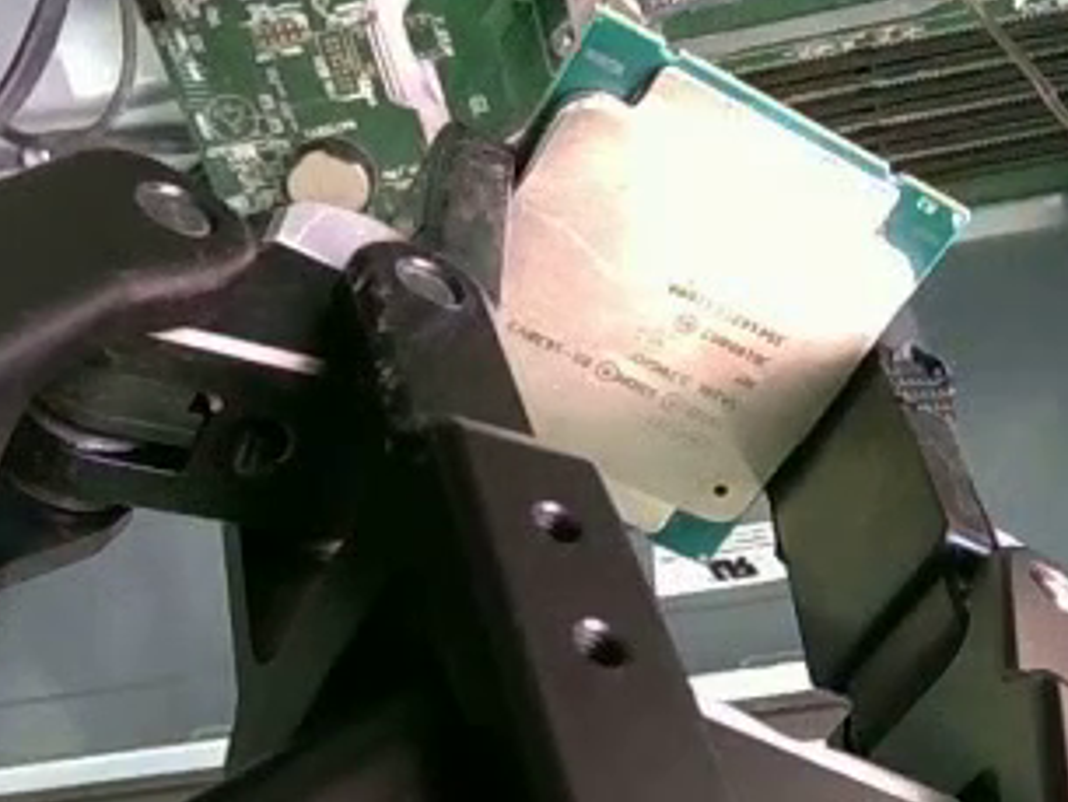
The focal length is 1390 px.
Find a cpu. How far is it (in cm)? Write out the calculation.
Position in the image: (709, 323)
Edges: (509, 195), (841, 391)
Size in pixels = √((841 - 509)² + (391 - 195)²) = 386 px
Real size ≈ 4.2 cm
Depth = focal length × real size / size in pixels = 1390 × 4.2 / 386 = 15.1 cm
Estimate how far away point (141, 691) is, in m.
0.261
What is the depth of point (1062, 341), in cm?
30.3
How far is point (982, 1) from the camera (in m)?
0.314
